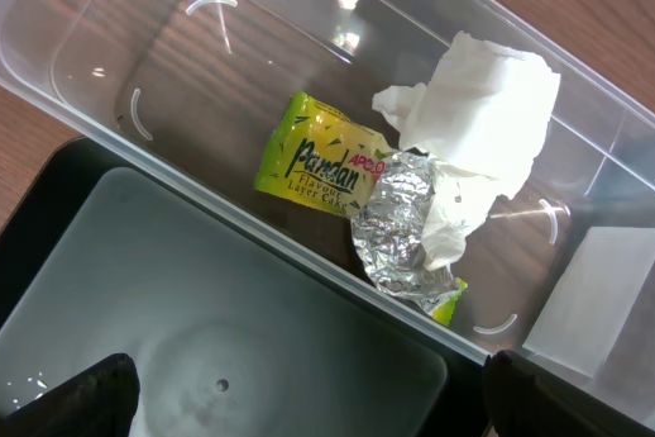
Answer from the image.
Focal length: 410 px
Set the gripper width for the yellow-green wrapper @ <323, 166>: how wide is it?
I'd put it at 6.5 centimetres.
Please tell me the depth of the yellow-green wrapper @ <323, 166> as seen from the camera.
22.5 centimetres or so.
